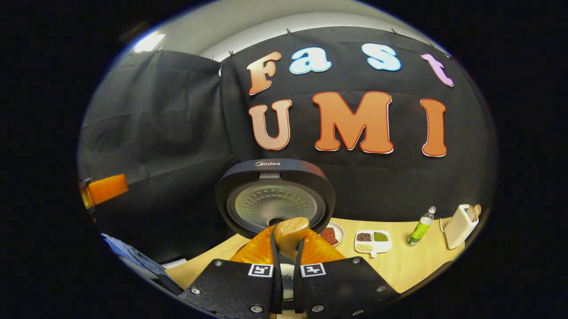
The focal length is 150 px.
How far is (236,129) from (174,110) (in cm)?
49.2

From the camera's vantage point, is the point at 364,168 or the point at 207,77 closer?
the point at 364,168

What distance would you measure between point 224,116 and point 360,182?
1.062 meters

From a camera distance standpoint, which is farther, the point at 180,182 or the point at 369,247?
the point at 180,182

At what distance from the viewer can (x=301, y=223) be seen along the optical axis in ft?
0.370

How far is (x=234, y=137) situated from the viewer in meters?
0.993

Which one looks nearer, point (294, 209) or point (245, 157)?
point (294, 209)

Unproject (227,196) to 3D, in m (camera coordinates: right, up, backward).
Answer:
(-0.099, -0.066, -0.223)

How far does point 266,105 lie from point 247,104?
167 mm

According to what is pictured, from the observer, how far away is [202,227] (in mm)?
735

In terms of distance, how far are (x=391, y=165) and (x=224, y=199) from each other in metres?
0.657

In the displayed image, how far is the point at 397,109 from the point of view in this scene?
43.7cm

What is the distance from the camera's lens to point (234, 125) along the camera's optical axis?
3.172 feet

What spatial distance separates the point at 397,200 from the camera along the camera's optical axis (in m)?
0.515

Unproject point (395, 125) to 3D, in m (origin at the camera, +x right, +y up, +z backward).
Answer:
(0.484, 0.188, -0.466)

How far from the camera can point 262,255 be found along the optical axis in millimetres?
81

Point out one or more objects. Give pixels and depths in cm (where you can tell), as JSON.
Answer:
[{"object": "chopstick holder", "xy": [459, 226]}, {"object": "open rice cooker", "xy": [275, 199], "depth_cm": 24.7}, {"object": "green bottle", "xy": [419, 230]}, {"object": "wooden spoon", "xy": [290, 232], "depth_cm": 10.3}]

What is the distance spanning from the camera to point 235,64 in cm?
82.8
